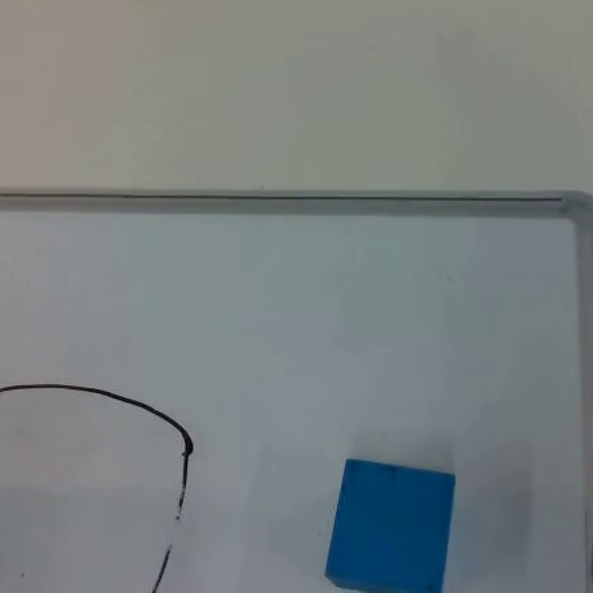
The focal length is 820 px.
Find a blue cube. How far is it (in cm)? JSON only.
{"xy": [394, 512], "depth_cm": 35.3}
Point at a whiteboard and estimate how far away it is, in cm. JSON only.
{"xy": [313, 340], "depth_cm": 45.2}
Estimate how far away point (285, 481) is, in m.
0.419
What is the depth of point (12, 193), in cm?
52.7
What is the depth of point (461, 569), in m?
0.388
